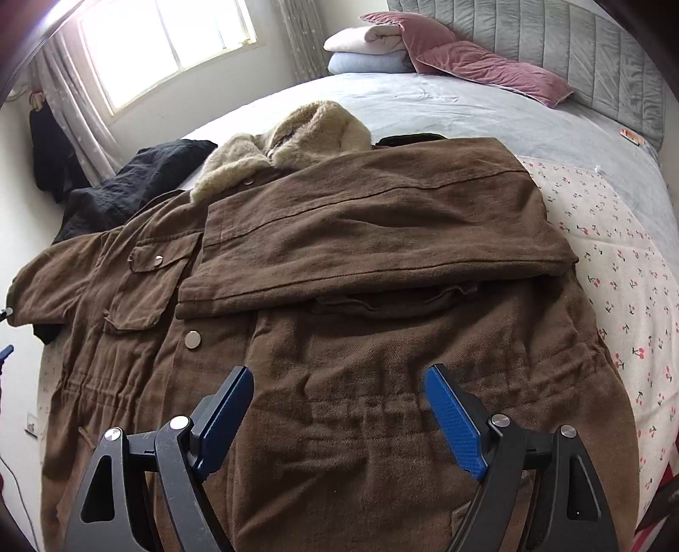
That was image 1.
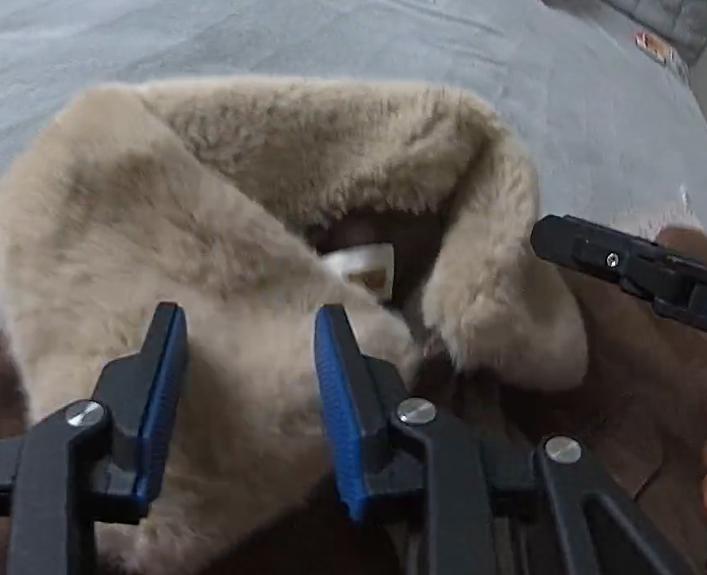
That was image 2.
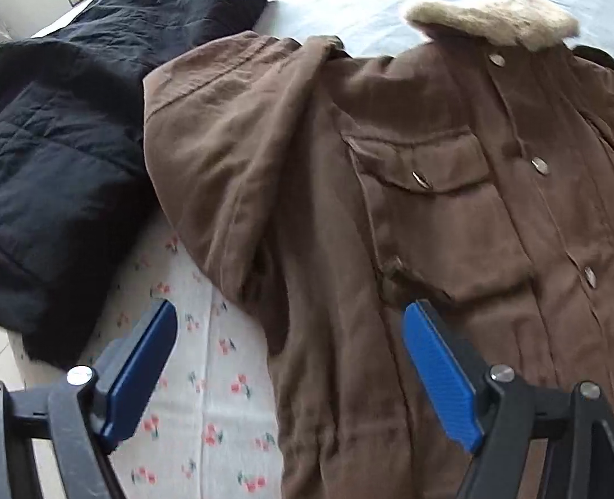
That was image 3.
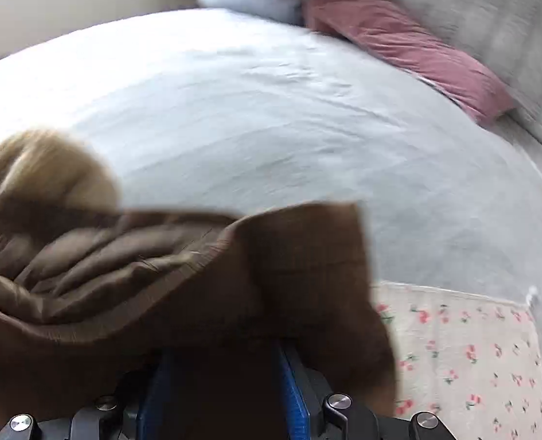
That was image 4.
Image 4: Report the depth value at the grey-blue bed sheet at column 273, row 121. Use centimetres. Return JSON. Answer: {"answer_cm": 29.8}
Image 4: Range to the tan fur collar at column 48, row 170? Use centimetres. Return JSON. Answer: {"answer_cm": 11.6}
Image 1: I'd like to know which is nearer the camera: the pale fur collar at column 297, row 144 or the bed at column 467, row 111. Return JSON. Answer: {"answer": "pale fur collar"}
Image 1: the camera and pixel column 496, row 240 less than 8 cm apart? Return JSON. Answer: {"answer": false}
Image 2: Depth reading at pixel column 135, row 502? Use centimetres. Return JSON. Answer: {"answer_cm": 6.6}
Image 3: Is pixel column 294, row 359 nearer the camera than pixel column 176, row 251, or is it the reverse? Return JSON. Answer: {"answer": "pixel column 294, row 359"}
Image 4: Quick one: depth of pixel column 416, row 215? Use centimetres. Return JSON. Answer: {"answer_cm": 24.7}
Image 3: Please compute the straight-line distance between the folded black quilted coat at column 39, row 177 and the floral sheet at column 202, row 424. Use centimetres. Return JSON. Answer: {"answer_cm": 23.4}
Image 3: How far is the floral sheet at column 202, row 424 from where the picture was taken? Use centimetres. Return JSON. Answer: {"answer_cm": 20.2}
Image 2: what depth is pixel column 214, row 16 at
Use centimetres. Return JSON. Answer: {"answer_cm": 34.6}
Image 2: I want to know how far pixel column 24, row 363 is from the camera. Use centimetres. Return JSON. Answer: {"answer_cm": 10.7}
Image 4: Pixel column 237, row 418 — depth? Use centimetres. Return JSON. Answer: {"answer_cm": 10.3}
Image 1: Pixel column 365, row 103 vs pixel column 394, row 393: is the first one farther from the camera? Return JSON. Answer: {"answer": true}
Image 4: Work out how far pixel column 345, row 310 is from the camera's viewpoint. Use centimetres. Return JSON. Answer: {"answer_cm": 10.4}
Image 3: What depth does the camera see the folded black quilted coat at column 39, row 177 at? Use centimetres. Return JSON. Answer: {"answer_cm": 21.8}
